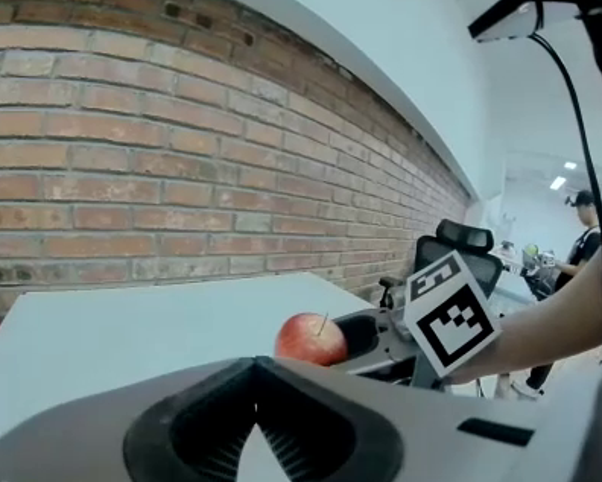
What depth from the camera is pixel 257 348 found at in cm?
34.5

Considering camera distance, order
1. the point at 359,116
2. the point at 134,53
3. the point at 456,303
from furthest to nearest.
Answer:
the point at 359,116 > the point at 134,53 > the point at 456,303

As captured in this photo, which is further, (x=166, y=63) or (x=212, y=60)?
(x=212, y=60)

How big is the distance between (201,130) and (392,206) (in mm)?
922

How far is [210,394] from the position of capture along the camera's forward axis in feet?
0.23

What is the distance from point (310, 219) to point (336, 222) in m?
0.13

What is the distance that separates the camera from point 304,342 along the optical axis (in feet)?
0.71

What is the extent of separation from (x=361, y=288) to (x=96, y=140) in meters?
1.10

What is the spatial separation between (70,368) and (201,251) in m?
0.36

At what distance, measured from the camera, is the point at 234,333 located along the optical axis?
368 millimetres

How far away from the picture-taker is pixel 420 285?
0.21 metres

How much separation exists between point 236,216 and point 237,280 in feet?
0.57

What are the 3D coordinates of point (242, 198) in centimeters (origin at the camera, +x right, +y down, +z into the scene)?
(-14.2, -10.7, 54.8)

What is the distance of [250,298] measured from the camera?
0.51 metres

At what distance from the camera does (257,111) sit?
514 millimetres

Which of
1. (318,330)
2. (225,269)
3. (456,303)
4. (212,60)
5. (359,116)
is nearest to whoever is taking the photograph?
(456,303)

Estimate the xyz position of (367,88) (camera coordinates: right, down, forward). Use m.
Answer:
(0.257, -0.549, 0.765)

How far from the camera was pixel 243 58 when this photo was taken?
452mm

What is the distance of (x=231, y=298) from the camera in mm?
488

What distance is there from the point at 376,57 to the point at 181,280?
0.81 meters

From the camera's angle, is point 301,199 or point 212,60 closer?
point 212,60

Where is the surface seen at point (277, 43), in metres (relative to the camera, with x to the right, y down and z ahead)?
(-0.038, -0.512, 0.493)

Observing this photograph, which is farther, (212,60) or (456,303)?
(212,60)
